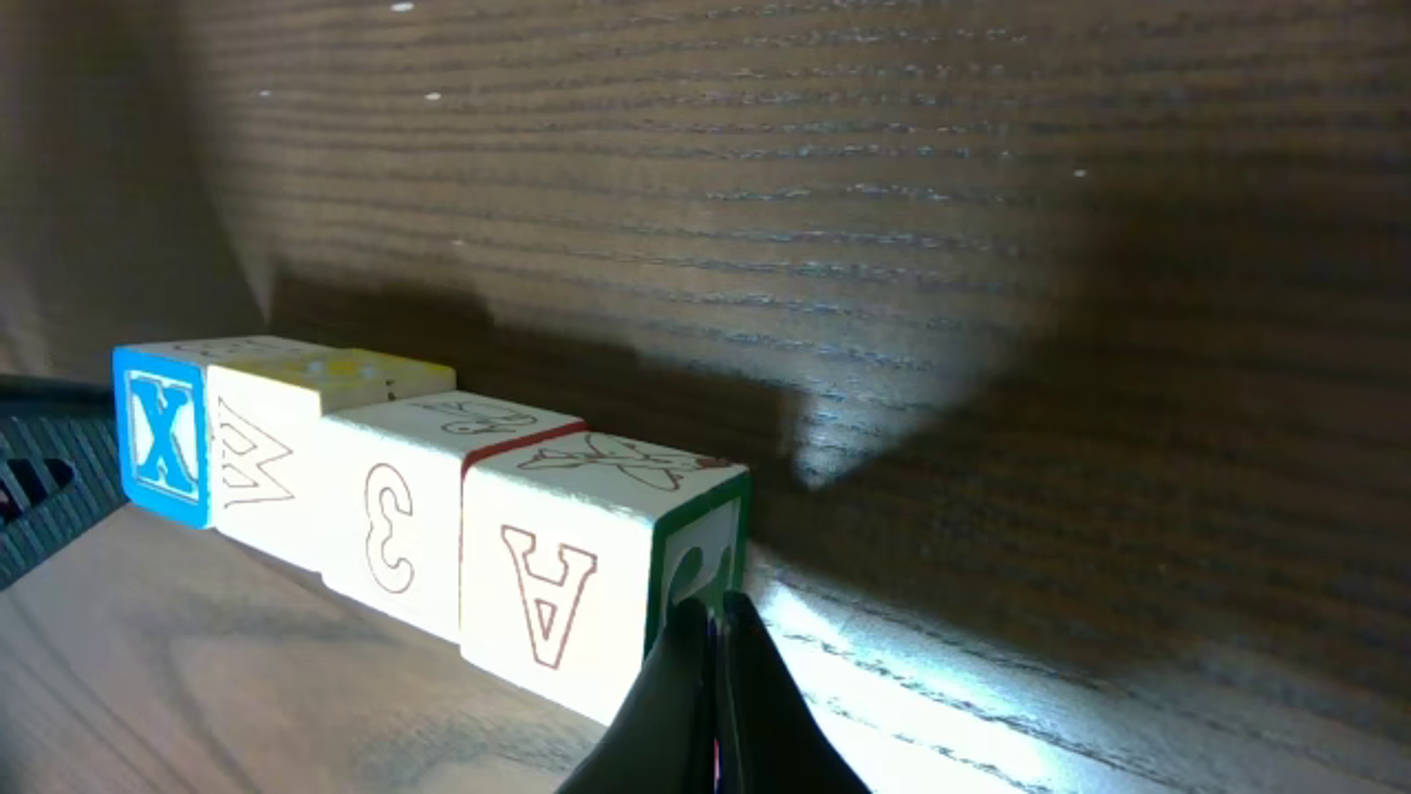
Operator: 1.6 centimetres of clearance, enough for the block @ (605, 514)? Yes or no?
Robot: no
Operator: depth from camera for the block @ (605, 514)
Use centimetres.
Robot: 8.5
